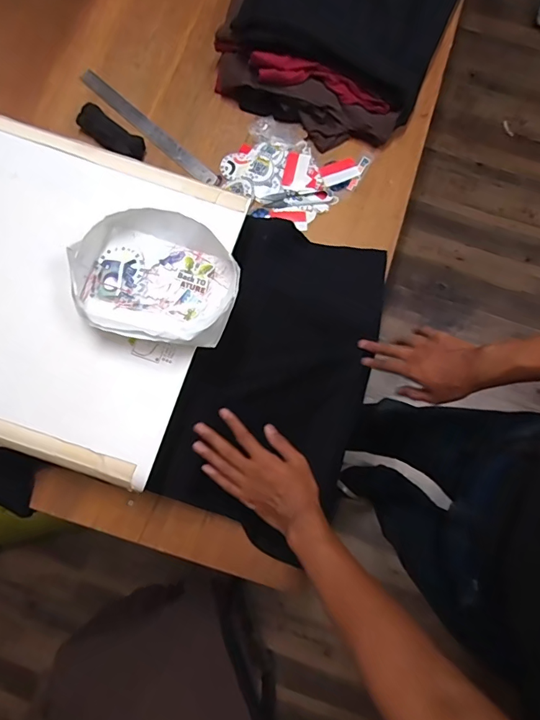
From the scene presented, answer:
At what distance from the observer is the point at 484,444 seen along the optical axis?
0.615 metres

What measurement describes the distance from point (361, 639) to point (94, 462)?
0.343 meters

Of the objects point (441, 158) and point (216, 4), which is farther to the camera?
point (441, 158)

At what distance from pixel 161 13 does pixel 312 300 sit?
62.8 cm

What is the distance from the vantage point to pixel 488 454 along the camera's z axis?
1.911 feet

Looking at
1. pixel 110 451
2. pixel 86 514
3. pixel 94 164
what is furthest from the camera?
pixel 86 514

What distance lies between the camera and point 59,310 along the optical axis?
563 mm

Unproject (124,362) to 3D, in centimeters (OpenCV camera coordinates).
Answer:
(-17.9, 0.3, 55.0)

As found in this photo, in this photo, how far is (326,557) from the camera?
48.7 cm

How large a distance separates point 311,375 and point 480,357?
0.278 metres

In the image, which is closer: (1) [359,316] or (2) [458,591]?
(2) [458,591]

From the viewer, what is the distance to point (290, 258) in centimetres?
70.6

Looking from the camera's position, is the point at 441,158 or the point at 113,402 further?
the point at 441,158

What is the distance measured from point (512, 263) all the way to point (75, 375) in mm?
1559

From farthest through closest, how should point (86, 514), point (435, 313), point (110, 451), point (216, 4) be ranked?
point (435, 313)
point (216, 4)
point (86, 514)
point (110, 451)

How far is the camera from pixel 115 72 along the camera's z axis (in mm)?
827

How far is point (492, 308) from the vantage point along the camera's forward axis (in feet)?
5.116

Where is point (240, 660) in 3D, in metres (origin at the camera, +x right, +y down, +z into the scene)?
(-0.058, 0.588, 0.873)

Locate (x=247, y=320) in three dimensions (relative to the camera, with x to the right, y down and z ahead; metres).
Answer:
(-0.036, -0.063, 0.717)

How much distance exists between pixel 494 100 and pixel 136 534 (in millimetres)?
1994

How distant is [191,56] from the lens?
32.71 inches

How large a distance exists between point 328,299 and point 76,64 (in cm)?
65.6

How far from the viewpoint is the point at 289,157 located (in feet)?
2.542
